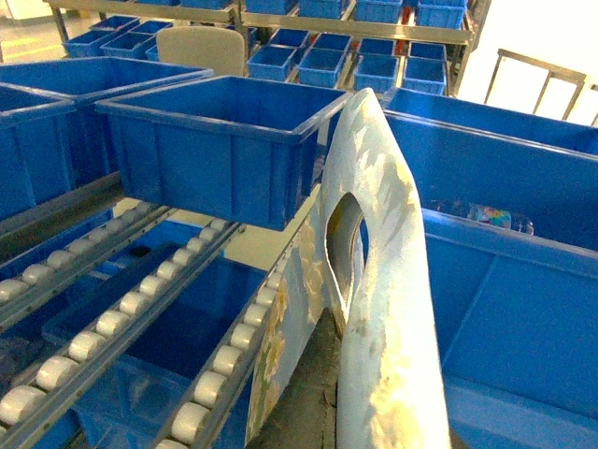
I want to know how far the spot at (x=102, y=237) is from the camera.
About 58.1 cm.

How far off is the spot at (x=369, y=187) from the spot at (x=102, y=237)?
About 59.8 cm.

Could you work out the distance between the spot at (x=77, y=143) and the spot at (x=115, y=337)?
About 38.0 cm.

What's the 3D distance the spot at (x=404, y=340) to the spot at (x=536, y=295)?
About 27.0 cm.

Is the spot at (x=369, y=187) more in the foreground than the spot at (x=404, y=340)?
No.

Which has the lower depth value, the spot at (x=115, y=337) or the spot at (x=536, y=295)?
The spot at (x=536, y=295).

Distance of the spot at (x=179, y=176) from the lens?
About 60.5 cm.

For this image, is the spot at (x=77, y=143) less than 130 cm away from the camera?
Yes.

